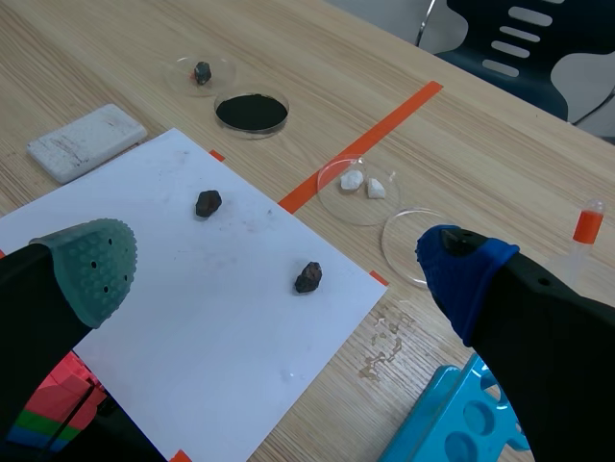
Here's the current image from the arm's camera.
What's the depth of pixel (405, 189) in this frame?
Roughly 0.414 m.
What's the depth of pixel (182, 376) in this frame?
Roughly 0.280 m.
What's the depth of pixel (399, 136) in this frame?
Roughly 0.464 m.
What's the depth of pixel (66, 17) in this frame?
Roughly 0.532 m.
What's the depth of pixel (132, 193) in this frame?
Roughly 0.370 m.
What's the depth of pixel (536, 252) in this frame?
Roughly 0.385 m.
